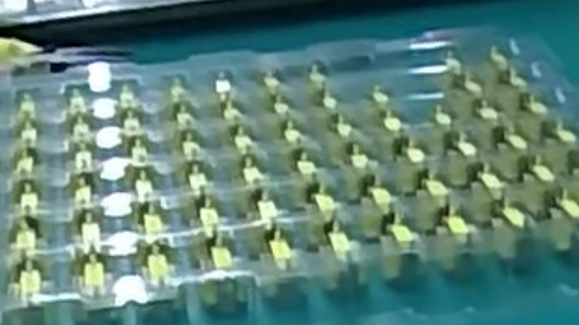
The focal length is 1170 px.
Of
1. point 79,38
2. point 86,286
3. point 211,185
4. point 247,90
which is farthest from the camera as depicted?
point 79,38

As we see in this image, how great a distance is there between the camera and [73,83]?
1.795 feet

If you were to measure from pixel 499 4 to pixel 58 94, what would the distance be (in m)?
0.271

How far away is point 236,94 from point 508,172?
133 millimetres

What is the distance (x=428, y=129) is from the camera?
1.633 ft

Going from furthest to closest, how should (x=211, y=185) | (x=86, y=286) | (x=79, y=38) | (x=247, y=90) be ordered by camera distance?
(x=79, y=38) > (x=247, y=90) > (x=211, y=185) > (x=86, y=286)

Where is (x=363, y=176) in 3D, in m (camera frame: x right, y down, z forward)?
(0.030, 0.006, 0.470)

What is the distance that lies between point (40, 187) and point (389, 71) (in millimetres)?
175

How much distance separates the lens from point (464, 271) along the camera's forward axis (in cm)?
42.6

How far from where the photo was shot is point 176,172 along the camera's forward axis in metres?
0.474

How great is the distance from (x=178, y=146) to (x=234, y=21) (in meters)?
0.169

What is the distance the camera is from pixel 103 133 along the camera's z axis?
0.505 metres

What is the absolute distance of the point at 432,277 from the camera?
1.391 ft

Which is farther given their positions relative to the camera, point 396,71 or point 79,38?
point 79,38

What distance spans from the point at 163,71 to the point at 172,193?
0.105 metres

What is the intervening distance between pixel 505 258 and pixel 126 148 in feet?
0.552

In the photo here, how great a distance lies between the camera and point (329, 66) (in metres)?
0.557

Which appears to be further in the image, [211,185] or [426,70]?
[426,70]

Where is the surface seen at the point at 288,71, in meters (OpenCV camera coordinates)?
(0.000, -0.042, 0.551)

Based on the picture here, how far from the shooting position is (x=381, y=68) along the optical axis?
0.550 metres

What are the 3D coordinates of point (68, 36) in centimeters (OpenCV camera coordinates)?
(-11.5, -6.5, 61.3)

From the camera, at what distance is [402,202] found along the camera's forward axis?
440mm
